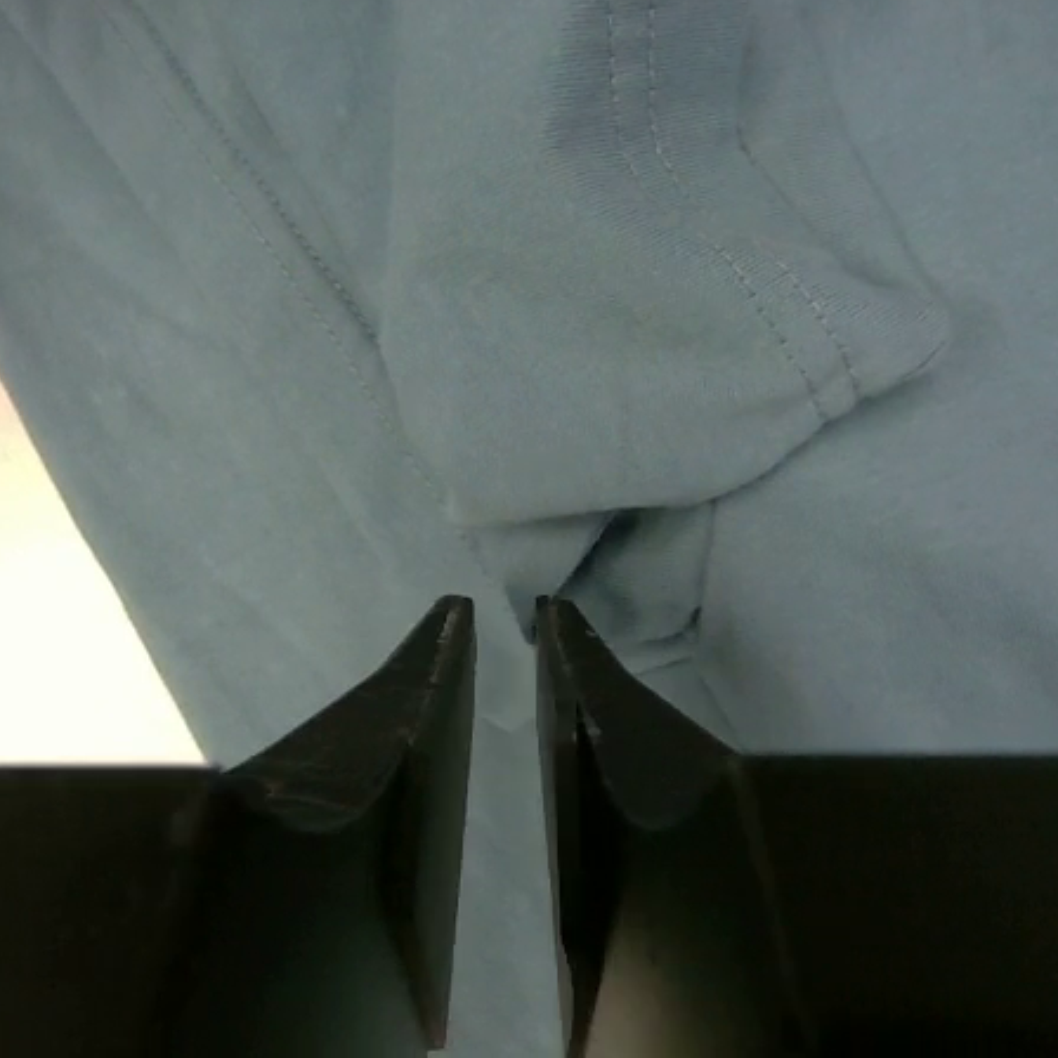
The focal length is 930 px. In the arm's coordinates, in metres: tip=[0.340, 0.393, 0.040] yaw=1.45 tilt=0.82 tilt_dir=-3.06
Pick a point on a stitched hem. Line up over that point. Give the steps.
Stitched hem: pixel (806, 327)
Spot straight below the gripper: (527, 597)
Offset right in the image ≈ 0.047 m
Offset up in the image ≈ 0.046 m
Image right, in the arm's axes = (cos(yaw), sin(yaw)) = (cos(1.45), sin(1.45)) = (0.121, 0.993)
Image up, in the arm's axes = (-sin(yaw), cos(yaw)) = (-0.993, 0.121)
Move = offset right · image right + offset up · image up = 0.047 · (0.121, 0.993) + 0.046 · (-0.993, 0.121) = (-0.040, 0.052) m
Target = tip + move = (0.340, 0.393) + (-0.040, 0.052) = (0.300, 0.445) m
Distance to move = √((-0.040)² + 0.052²) = 0.066 m
Lined up before moving (within 0.02 m)? 0.066 ≥ 0.02, so no
